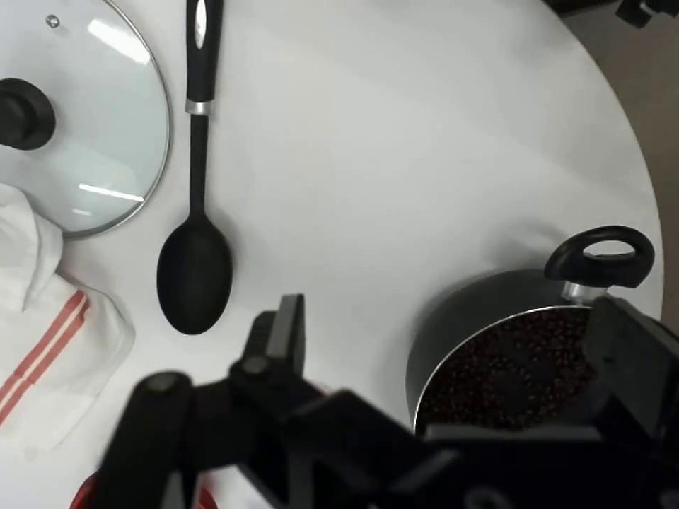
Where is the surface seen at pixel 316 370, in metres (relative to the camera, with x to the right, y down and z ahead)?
(-0.026, 0.131, 0.582)

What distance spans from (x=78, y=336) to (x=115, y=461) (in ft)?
1.616

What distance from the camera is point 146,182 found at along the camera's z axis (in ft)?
1.656

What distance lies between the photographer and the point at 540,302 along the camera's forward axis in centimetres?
45.6

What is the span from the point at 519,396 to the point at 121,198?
47.3 cm

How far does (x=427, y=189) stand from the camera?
0.504 meters

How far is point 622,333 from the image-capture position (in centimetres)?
14.3

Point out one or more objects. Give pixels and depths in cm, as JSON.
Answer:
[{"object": "pot", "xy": [484, 303], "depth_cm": 49.6}]

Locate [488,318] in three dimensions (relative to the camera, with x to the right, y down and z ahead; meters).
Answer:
(0.135, 0.058, 0.468)

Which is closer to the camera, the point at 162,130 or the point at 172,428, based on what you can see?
the point at 172,428

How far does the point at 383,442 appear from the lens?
86 mm

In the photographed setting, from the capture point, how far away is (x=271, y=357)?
0.399ft

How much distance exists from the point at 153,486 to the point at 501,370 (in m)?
0.534

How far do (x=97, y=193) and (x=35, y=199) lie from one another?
0.208ft

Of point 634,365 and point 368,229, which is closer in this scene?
point 634,365

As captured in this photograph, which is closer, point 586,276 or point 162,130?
point 586,276

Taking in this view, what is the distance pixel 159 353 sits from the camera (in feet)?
1.891

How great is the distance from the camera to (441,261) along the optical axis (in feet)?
1.743
